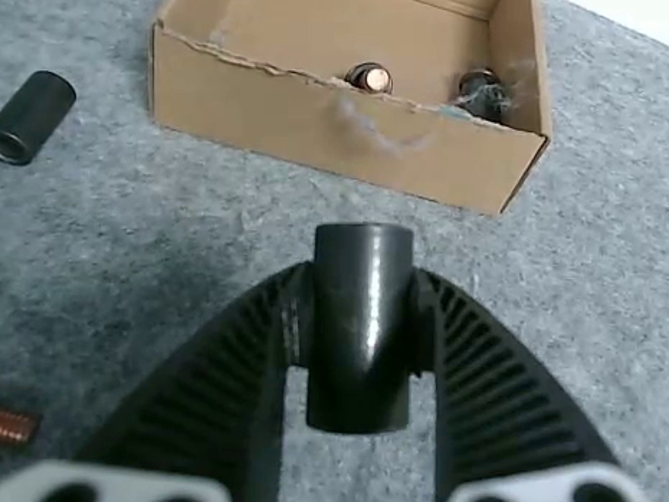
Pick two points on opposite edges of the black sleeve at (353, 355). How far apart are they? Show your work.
Actual span ≈ 3.7 cm
Edges: (353, 223), (353, 433)
Span in the image = 433 − 223 = 210 px
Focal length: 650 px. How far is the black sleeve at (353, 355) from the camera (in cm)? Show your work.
Depth = focal length × actual span ÷ span in the image = 650 × 3.7 ÷ 210 = 11.5 cm
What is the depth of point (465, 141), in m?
0.246
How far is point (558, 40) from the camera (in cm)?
39.7
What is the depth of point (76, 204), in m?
0.225
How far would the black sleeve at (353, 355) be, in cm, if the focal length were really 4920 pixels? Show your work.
Depth = focal length × actual span ÷ span in the image = 4920 × 3.7 ÷ 210 = 86.7 cm
